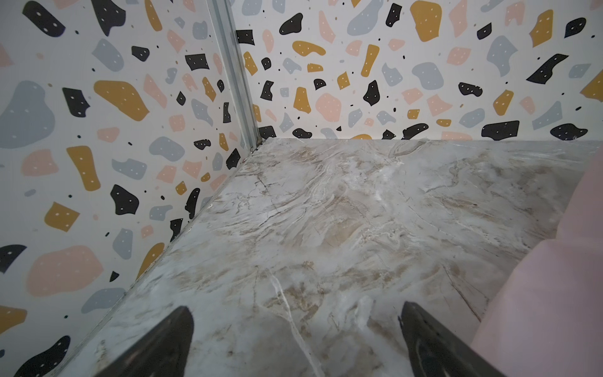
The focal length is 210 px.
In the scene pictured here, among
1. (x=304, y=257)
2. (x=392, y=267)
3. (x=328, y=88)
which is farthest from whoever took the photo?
(x=328, y=88)

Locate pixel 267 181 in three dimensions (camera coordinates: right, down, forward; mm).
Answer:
(-54, -30, 378)

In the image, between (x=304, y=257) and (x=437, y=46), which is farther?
(x=437, y=46)

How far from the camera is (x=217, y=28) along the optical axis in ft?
1.35

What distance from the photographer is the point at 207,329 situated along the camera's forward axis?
19.9cm

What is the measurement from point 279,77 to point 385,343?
18.69 inches

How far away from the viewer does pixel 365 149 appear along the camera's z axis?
42.0 centimetres

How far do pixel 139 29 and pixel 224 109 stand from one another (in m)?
0.18

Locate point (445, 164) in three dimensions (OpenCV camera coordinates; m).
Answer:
(0.245, -0.054, 0.349)

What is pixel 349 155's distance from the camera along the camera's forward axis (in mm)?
411

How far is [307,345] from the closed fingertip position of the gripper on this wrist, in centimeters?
10.7

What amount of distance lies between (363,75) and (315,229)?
32.1 centimetres

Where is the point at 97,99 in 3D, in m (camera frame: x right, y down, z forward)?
(-0.241, -0.114, 0.255)

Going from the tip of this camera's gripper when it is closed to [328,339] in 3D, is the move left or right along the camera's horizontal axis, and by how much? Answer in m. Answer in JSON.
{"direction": "right", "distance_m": 0.027}

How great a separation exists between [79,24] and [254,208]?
0.915 ft

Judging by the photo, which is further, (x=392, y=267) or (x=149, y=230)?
(x=149, y=230)

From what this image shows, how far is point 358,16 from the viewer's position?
37.0cm

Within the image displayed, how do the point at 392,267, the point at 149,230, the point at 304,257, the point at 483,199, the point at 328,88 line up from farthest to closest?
1. the point at 328,88
2. the point at 149,230
3. the point at 483,199
4. the point at 304,257
5. the point at 392,267

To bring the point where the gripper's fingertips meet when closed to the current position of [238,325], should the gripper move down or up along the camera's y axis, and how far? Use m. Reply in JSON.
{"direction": "down", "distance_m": 0.059}

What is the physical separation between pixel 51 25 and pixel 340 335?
40.0 centimetres

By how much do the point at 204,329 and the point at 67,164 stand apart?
0.23 metres

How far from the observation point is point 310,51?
420 mm

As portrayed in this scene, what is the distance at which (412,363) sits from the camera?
0.09 metres

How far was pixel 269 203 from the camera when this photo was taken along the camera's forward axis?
0.33 meters

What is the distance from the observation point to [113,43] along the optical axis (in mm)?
266

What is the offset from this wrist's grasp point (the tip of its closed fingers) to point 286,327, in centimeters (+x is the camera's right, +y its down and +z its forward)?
(-0.9, 5.7, 9.7)

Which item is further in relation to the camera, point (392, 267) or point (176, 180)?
point (176, 180)
